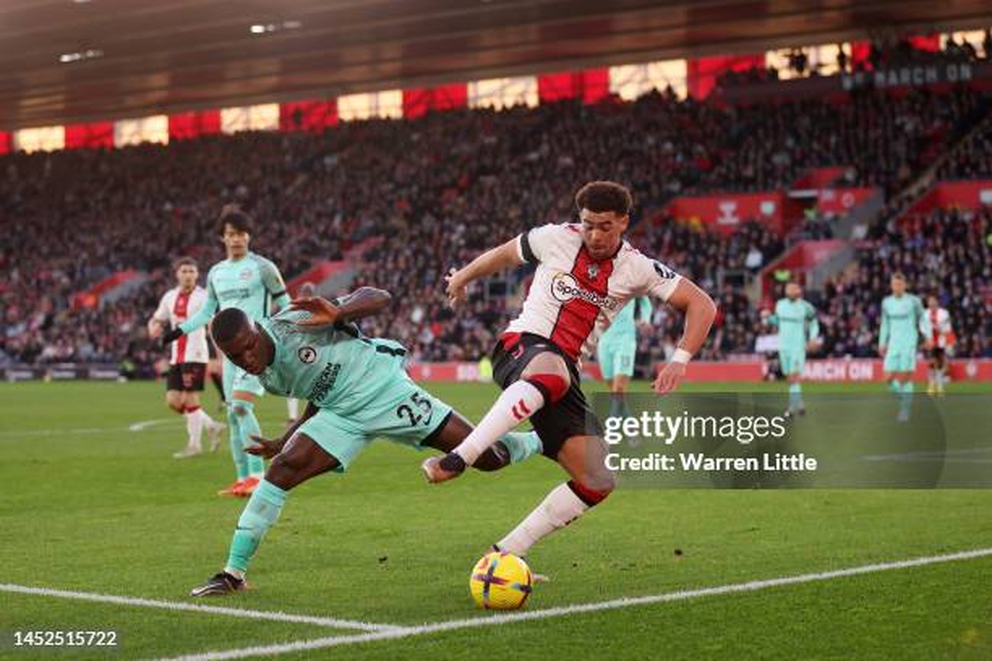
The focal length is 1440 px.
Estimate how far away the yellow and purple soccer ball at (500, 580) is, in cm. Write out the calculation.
Opposite edges: (468, 581), (532, 581)
Real size ≈ 31.1 cm
Size in pixels = 532 − 468 = 64 px
Depth = focal length × real size ÷ size in pixels = 1440 × 31.1 ÷ 64 = 699.8 cm
